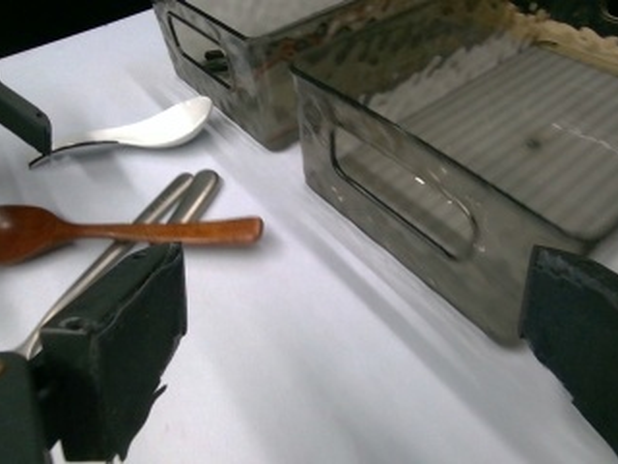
Operator: Which is nearer to the camera, would you say: the spot at 477,294 or the spot at 300,103?
Robot: the spot at 477,294
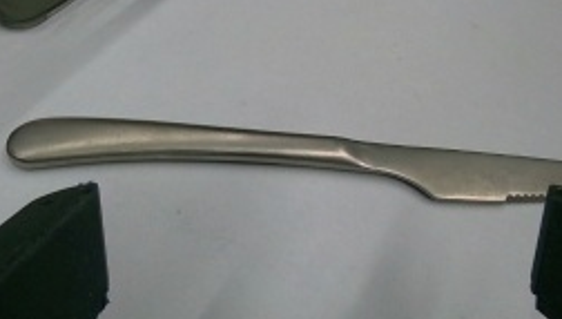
Operator: Which is nearer to the camera, would you say: the spot at 460,83 or the spot at 56,119?
Robot: the spot at 56,119
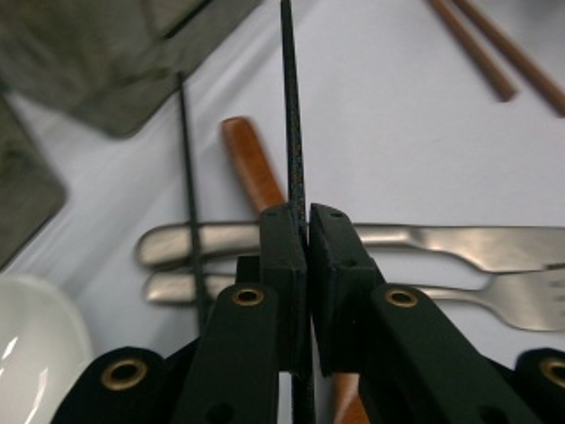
Operator: Which is nearer to the camera, would you say: the spot at 82,177 or the spot at 159,341?
Robot: the spot at 159,341
